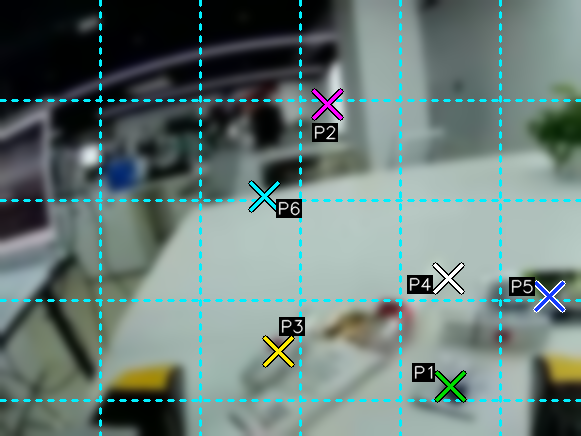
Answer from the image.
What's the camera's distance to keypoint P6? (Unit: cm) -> 109.5
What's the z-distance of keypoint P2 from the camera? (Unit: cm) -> 525.4
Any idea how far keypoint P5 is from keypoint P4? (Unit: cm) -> 15.1
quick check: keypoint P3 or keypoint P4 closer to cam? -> keypoint P3
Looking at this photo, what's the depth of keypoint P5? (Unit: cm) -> 27.2
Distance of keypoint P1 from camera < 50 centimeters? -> Yes
